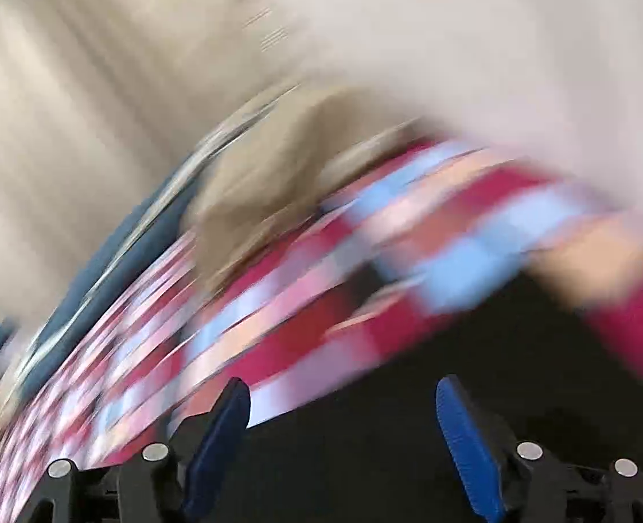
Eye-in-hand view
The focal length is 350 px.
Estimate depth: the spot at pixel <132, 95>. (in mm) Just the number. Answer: 1373
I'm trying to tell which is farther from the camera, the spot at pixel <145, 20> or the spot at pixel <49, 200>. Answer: spot at pixel <49, 200>
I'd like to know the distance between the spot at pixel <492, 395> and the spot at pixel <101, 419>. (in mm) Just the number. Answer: 588
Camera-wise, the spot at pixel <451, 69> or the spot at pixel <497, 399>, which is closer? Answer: spot at pixel <497, 399>
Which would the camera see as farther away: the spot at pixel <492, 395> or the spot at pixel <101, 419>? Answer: spot at pixel <101, 419>
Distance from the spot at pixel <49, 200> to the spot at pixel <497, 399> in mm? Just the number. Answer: 2103
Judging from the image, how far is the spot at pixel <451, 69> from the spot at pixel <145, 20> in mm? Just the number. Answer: 1606
